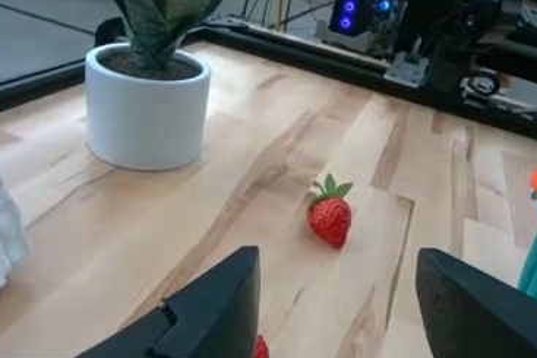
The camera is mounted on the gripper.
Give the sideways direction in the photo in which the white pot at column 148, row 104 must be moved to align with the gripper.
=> right
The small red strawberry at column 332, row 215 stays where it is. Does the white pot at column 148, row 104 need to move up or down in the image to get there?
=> down
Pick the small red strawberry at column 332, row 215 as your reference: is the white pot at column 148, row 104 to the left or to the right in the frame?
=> left
